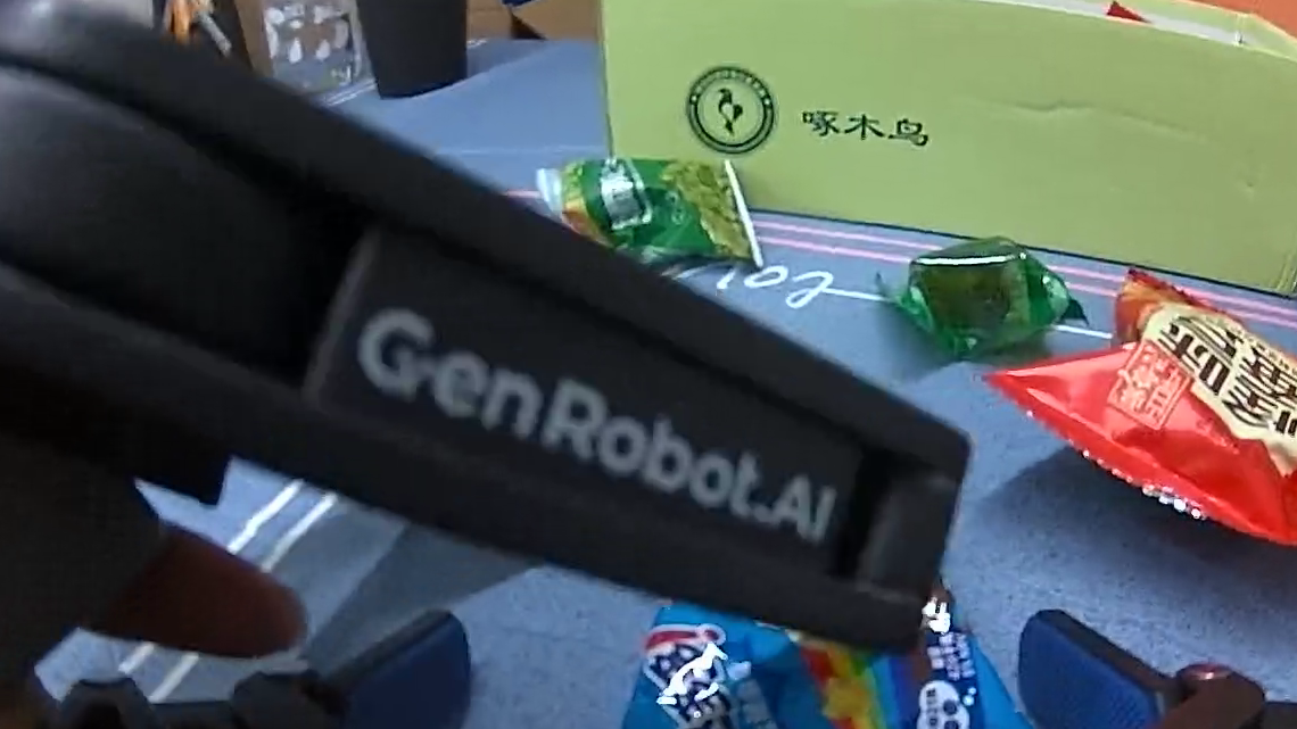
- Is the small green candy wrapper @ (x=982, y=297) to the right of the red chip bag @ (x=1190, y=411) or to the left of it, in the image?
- Left
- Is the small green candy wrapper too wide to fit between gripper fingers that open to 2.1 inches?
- No
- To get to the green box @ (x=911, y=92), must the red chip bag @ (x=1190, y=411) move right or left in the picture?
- Left
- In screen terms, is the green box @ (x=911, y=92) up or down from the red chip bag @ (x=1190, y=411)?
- Up
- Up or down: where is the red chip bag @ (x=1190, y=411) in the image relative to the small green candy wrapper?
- Down
